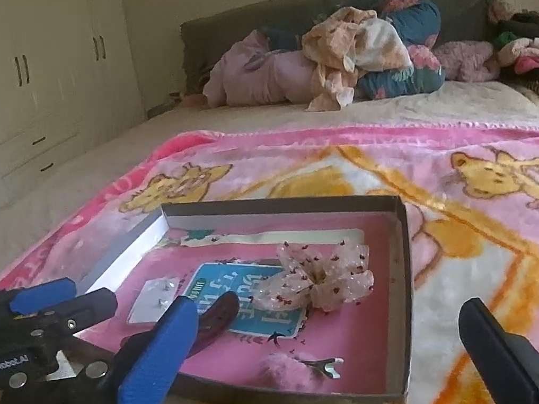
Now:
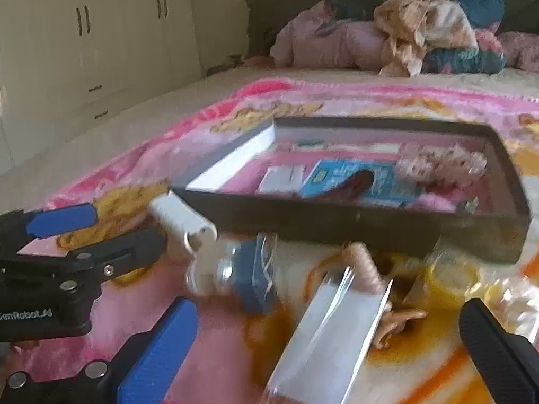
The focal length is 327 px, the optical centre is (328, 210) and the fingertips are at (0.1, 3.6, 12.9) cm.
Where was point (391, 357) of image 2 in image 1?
out of view
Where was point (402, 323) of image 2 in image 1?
out of view
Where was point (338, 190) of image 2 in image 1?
[203, 320]
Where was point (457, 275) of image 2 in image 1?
out of view
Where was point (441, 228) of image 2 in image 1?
out of view
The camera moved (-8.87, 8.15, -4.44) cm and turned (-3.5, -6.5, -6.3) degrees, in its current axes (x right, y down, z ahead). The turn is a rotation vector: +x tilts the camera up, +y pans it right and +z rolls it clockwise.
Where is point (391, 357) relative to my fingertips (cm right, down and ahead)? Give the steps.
In image 1: out of view, so can't triangulate
Depth by eye ≈ 16.1 cm
Right of the camera ≈ 3.4 cm
Down from the camera ≈ 7.9 cm
Offset = (right, down, depth) − fingertips = (3.4, 7.9, 16.1) − (0.1, 3.6, 12.9) = (3.3, 4.3, 3.2) cm
Between the fingers? no
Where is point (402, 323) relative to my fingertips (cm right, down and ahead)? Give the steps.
In image 1: out of view, so can't triangulate
Depth by eye ≈ 16.7 cm
Right of the camera ≈ 4.1 cm
Down from the camera ≈ 6.1 cm
Offset = (right, down, depth) − fingertips = (4.1, 6.1, 16.7) − (0.1, 3.6, 12.9) = (4.0, 2.5, 3.8) cm
Between the fingers? no
